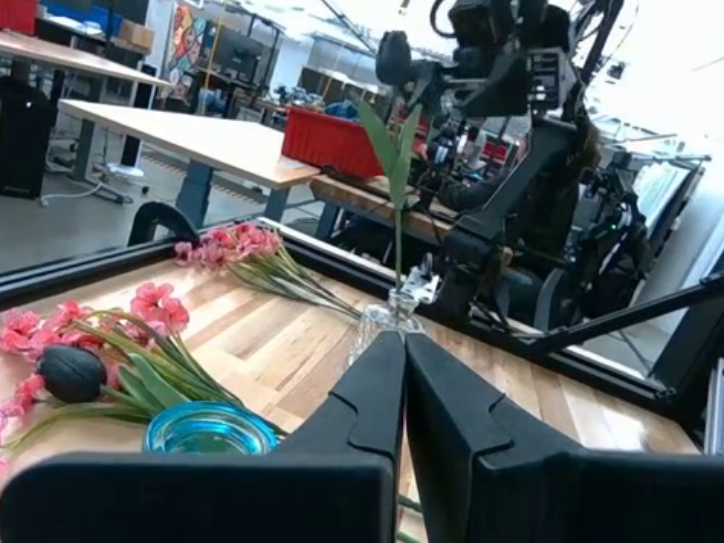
Check whether the dark tulip at (72, 367) measures more than 9 centimeters from side to side. Write 1 for yes and 0 for no.
Answer: 0
Depth reading at the dark tulip at (72, 367)?
Answer: 34.0 centimeters
